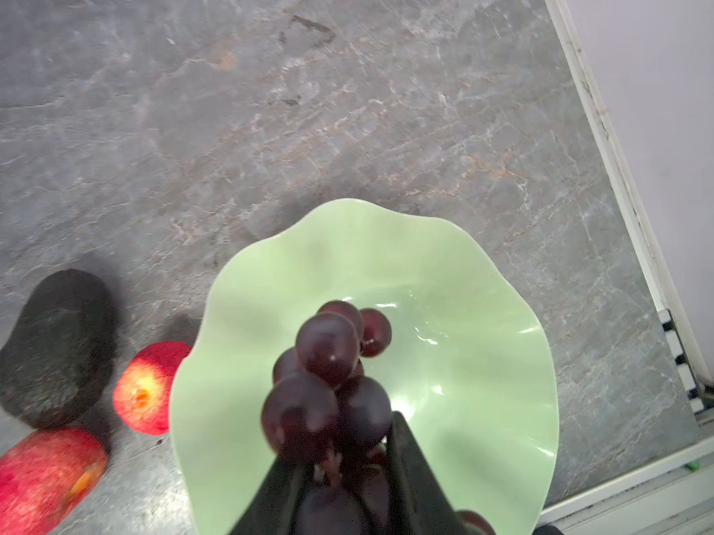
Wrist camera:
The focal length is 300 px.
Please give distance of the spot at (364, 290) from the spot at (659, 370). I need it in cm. ~26.3 cm
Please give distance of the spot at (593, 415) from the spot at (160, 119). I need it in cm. ~42.3 cm
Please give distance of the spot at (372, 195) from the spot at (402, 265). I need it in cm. ~6.9 cm
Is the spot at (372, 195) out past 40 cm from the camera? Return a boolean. false
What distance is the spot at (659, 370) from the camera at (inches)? ~10.5 in
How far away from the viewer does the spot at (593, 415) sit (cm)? ~25.6 cm
